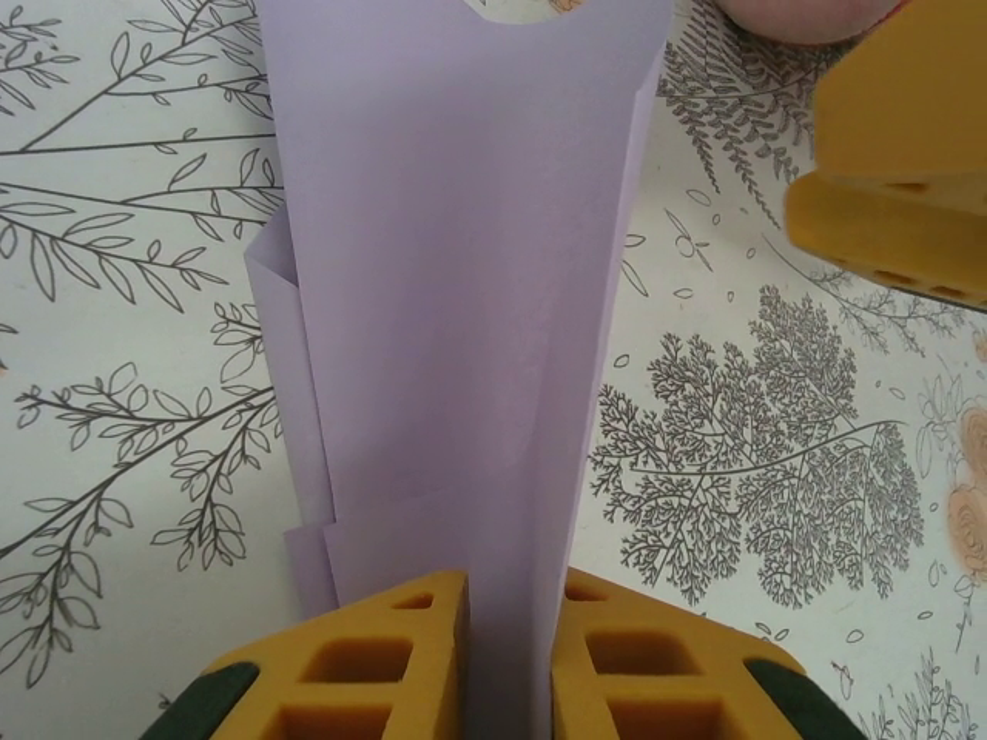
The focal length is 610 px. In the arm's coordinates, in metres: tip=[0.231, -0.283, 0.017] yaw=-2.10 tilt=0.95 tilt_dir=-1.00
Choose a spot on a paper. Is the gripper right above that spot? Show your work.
Paper: at (460, 150)
Going straight down, the gripper lands at: (499, 596)
Gap right in the picture ≈ -0.007 m
Gap up in the picture ≈ 0.084 m
Picture right, in the arm's axes = (cos(yaw), sin(yaw)) = (cos(-2.10), sin(-2.10)) = (-0.505, -0.863)
Picture up, in the arm's axes = (-sin(yaw), cos(yaw)) = (0.863, -0.505)
Move = gap right × picture right + gap up × picture up = -0.007 × (-0.505, -0.863) + 0.084 × (0.863, -0.505) = (0.076, -0.036) m
Goal = tip + move = (0.231, -0.283) + (0.076, -0.036) = (0.307, -0.319) m
Length of the move = √(0.076² + (-0.036)²) = 0.084 m
Lined up (within 0.02 m)? 0.084 ≥ 0.02, so no
